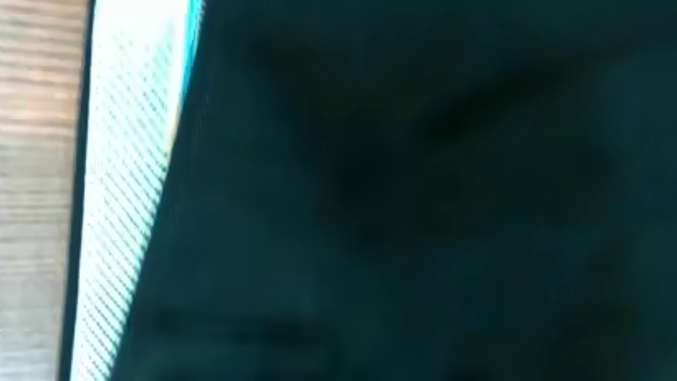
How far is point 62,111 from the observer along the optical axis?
11.9 cm

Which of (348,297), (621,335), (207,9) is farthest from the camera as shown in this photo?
(621,335)

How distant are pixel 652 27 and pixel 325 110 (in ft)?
0.338

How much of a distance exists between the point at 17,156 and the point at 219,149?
0.045m

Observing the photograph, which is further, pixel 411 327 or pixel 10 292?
pixel 411 327

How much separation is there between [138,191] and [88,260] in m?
0.021

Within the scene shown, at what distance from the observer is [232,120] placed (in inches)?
5.08

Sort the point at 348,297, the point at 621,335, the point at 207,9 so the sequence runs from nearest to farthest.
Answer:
the point at 207,9
the point at 348,297
the point at 621,335

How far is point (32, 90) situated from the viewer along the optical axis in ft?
0.379

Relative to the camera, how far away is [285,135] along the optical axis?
0.440ft

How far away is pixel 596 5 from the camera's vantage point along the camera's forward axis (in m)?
0.153

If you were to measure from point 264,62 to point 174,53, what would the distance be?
0.021m

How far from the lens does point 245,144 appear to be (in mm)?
131

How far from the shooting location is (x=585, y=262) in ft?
0.568

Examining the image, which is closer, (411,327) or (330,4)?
(330,4)

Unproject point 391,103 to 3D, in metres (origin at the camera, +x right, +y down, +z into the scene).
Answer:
(0.014, -0.023, 0.141)

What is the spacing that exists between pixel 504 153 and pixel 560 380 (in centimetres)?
8.2

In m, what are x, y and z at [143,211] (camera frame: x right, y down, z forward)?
(-0.047, 0.005, 0.128)

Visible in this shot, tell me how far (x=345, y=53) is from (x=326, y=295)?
0.064 m

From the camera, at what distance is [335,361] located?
0.498 feet

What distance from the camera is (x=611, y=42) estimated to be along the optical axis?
15.8 cm

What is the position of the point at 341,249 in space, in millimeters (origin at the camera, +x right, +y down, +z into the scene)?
(1, 16, 146)

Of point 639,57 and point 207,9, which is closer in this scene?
point 207,9
